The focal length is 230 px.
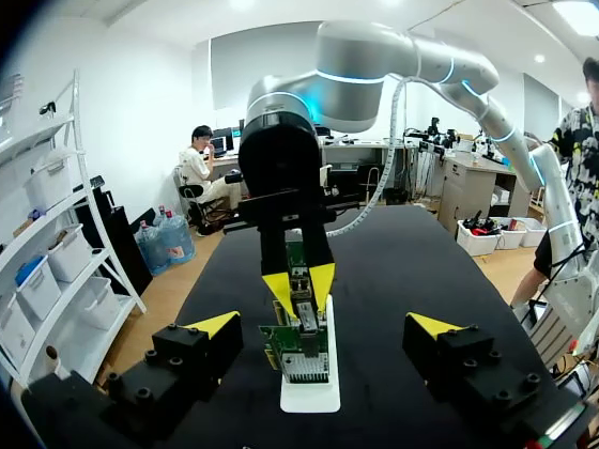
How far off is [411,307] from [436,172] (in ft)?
8.056

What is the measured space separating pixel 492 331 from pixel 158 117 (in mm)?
3151

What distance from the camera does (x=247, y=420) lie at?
209mm

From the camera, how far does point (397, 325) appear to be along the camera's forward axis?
0.331 m

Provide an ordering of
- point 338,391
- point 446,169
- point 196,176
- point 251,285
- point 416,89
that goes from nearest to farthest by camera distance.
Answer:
point 338,391, point 251,285, point 446,169, point 196,176, point 416,89

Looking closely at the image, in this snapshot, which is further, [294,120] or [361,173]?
[361,173]

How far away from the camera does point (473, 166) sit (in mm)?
1457

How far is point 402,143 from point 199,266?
8.254 ft

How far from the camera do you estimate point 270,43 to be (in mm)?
2293

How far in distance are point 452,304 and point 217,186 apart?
2280 millimetres

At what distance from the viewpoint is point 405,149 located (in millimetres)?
2348

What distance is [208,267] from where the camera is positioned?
21.22 inches

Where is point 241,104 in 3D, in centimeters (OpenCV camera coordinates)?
(-84.0, -166.5, 273.9)

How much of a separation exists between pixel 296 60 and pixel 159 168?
7.137 ft

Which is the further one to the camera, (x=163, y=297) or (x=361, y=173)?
(x=361, y=173)

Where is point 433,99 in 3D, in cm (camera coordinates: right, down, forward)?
(177.5, -174.7, 233.0)

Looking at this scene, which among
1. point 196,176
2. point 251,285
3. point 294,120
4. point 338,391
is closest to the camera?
point 294,120

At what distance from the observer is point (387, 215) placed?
27.74 inches

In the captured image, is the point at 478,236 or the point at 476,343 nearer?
the point at 476,343

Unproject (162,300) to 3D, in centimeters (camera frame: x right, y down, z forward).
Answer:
(-108.5, 57.2, 144.4)

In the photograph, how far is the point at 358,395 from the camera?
23.3cm

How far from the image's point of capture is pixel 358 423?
193 millimetres

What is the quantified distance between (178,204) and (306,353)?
298.8 centimetres
